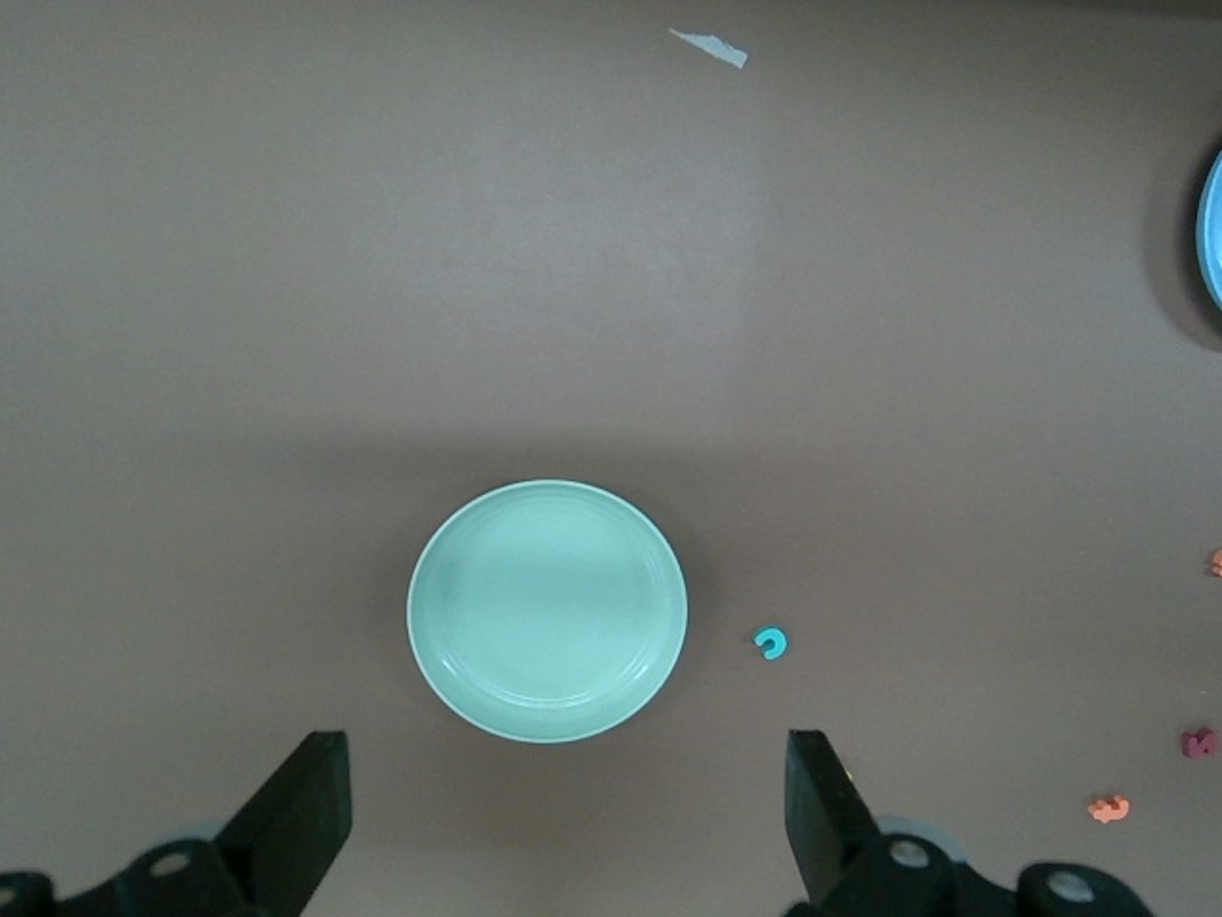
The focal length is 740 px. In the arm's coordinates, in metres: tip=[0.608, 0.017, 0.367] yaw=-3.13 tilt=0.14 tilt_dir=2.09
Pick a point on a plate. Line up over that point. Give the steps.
Plate: at (548, 593)
Where the gripper would land: (565, 444)
Gap right in the image ≈ -0.016 m
Gap up in the image ≈ -0.109 m
Image right, in the arm's axes = (cos(yaw), sin(yaw)) = (cos(-3.13), sin(-3.13)) = (-1.000, -0.012)
Image up, in the arm's axes = (-sin(yaw), cos(yaw)) = (0.012, -1.000)
Move = gap right × image right + gap up × image up = -0.016 × (-1.000, -0.012) + (-0.109) × (0.012, -1.000) = (0.015, 0.109) m
New position = tip + move = (0.608, 0.017) + (0.015, 0.109) = (0.623, 0.126) m
Distance to move = √(0.015² + 0.109²) = 0.110 m
Lined up before moving (within 0.02 m)? 0.110 ≥ 0.02, so no
